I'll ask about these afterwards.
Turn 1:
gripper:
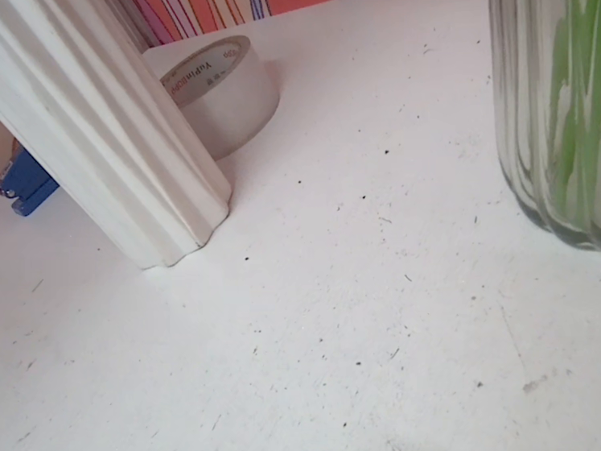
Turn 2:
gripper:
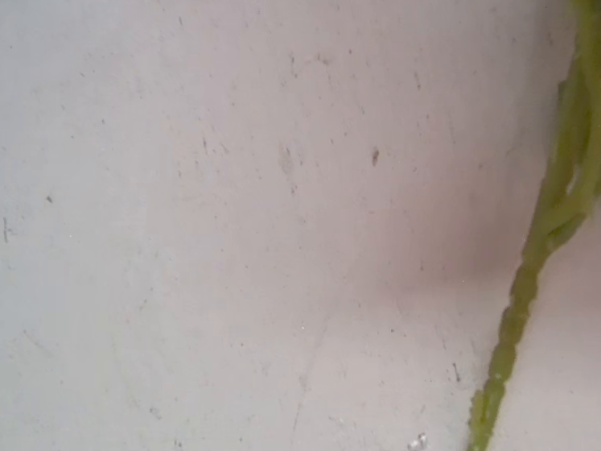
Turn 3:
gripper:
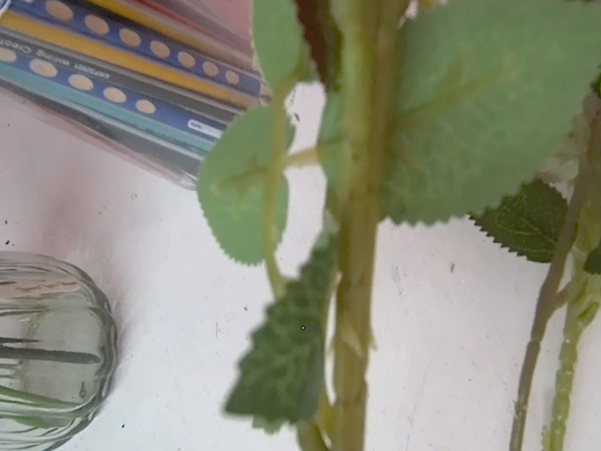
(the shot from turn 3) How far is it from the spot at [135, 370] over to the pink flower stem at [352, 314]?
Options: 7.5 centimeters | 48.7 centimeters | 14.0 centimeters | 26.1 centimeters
26.1 centimeters
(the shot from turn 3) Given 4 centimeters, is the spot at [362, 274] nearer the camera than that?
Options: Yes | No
No
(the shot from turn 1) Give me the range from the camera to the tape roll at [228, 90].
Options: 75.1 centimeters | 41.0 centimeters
41.0 centimeters
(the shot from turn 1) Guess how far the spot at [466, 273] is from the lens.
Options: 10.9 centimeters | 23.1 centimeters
23.1 centimeters
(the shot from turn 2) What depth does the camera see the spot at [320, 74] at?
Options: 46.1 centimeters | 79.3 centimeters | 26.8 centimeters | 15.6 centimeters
15.6 centimeters
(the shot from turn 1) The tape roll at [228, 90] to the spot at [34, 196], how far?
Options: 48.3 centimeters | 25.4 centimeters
25.4 centimeters
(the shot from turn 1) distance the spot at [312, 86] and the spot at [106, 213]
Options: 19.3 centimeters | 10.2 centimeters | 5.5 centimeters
19.3 centimeters
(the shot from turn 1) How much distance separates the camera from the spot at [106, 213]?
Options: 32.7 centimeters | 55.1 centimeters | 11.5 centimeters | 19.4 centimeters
32.7 centimeters
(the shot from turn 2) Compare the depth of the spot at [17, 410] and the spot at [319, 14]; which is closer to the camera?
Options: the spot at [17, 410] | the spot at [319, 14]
the spot at [319, 14]
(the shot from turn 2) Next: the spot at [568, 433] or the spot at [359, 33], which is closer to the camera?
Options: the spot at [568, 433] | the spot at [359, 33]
the spot at [568, 433]
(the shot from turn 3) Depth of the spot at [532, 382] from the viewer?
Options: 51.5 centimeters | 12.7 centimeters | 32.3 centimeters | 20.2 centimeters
20.2 centimeters
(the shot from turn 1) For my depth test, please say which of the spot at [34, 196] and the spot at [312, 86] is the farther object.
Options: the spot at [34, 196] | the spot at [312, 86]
the spot at [34, 196]
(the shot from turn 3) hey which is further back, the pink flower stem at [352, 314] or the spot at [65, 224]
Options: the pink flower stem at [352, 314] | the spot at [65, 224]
the spot at [65, 224]
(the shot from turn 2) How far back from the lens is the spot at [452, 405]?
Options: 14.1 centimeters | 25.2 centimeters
14.1 centimeters
